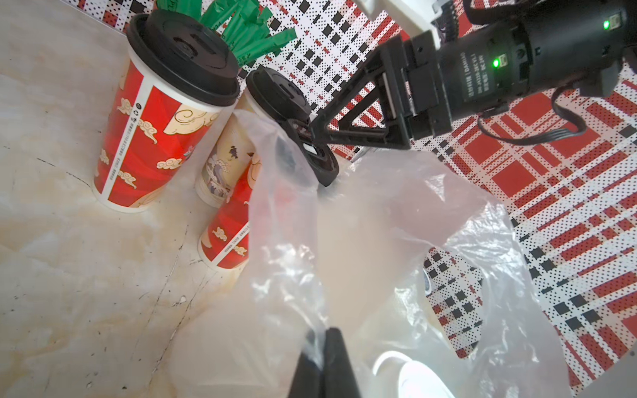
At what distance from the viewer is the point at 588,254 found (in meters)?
0.54

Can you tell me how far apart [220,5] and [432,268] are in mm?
751

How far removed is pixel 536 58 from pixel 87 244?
0.38m

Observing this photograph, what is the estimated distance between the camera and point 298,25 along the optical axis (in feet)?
1.98

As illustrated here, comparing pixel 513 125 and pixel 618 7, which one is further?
pixel 513 125

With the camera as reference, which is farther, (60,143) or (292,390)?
(60,143)

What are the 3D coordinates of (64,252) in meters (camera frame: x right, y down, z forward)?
(-0.217, 0.043, 0.226)

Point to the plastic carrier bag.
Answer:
[347,216]

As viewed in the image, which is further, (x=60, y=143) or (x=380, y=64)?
(x=60, y=143)

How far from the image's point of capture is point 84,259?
23.3 centimetres

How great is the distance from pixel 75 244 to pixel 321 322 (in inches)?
10.27

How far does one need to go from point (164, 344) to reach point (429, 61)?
301 millimetres

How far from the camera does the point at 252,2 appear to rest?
0.33m

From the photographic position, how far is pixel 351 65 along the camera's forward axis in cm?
72.2

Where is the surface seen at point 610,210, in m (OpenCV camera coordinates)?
(0.608, 0.021, 0.533)

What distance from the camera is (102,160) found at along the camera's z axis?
0.25 metres

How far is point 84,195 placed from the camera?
26.4 cm

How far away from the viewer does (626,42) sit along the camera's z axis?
0.15m
